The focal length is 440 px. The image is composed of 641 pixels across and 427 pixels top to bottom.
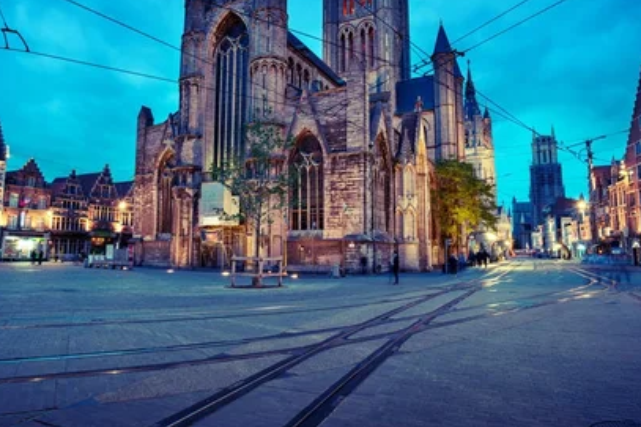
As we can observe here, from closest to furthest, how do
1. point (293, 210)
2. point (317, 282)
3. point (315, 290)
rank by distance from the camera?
point (315, 290)
point (317, 282)
point (293, 210)

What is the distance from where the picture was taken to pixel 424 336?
7.25 metres

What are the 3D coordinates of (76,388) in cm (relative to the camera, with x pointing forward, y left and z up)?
(427, 242, -172)

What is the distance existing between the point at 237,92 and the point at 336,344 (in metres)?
30.9

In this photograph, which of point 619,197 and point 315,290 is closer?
point 315,290

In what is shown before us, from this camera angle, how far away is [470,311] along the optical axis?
1048cm

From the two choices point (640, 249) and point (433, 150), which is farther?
point (433, 150)

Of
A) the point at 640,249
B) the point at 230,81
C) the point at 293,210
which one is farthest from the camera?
the point at 640,249

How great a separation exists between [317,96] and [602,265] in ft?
111

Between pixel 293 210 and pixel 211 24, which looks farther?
pixel 211 24

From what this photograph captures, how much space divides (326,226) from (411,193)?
7.66m

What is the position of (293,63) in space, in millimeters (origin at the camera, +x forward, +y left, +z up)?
(36359, 2278, 12522)

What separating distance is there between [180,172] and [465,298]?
84.0ft

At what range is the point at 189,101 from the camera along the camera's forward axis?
3380 cm

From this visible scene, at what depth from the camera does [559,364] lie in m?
5.50

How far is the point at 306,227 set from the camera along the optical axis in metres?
28.8

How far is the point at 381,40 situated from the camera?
53597 mm

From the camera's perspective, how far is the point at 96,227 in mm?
58677

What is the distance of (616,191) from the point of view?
5133cm

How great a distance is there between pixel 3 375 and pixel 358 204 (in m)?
23.1

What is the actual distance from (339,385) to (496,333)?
4.19 metres

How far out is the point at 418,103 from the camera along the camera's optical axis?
49032 mm

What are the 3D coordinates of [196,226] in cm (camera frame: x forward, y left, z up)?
(3270, 940, -93)
